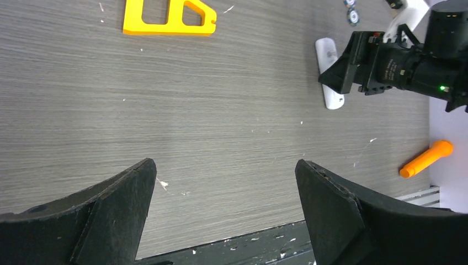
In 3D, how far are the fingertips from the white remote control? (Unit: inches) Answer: approx. 17 inches
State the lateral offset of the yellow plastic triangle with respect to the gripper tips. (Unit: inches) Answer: left by 5 inches
